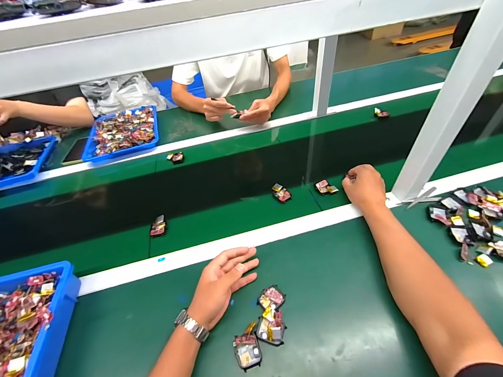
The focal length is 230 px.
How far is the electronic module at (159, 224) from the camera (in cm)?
55.8
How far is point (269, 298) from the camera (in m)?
0.42
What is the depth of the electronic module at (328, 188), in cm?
59.6
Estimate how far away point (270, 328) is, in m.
0.38
